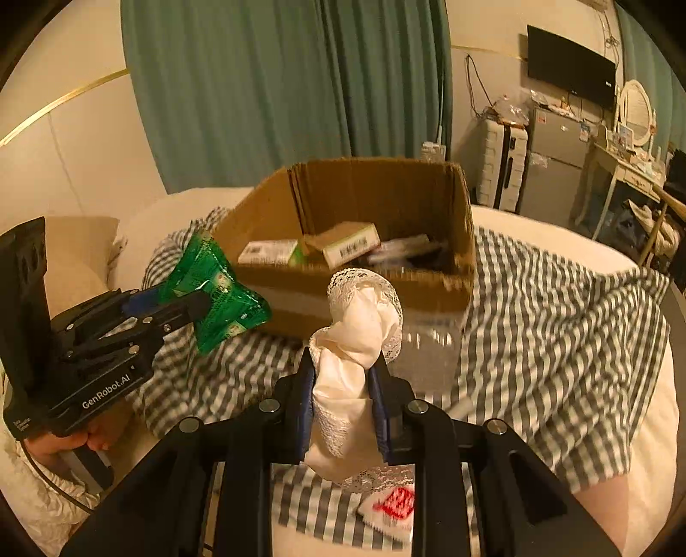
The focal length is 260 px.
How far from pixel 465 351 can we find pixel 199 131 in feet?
3.97

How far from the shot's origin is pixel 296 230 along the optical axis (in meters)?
0.46

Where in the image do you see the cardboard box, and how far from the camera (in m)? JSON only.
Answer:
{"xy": [429, 291], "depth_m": 0.185}

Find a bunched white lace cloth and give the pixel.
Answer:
(360, 326)

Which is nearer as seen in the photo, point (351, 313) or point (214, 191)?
point (351, 313)

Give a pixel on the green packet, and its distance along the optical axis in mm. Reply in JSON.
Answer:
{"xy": [215, 291], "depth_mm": 173}

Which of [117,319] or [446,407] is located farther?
[446,407]

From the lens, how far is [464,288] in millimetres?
175

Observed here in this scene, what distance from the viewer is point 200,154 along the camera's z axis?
920 millimetres

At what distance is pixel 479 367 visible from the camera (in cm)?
26.0

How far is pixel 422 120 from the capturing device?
1656mm

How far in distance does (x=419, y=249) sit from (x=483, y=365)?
16.6cm

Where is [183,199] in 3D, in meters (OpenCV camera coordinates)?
(-0.532, -0.297, 0.736)

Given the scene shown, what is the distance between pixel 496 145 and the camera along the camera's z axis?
118.7 cm

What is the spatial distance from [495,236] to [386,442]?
42.3cm

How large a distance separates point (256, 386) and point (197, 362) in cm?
9.1

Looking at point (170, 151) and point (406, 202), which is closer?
point (406, 202)

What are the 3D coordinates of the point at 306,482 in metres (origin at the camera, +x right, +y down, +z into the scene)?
(-0.034, 0.185, 0.200)

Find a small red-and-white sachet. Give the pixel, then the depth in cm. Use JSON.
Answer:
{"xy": [392, 506], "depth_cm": 17.2}

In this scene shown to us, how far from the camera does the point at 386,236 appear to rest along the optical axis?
42.6 cm

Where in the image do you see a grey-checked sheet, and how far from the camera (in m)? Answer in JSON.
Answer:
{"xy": [558, 309], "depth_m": 0.269}

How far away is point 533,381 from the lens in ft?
0.72
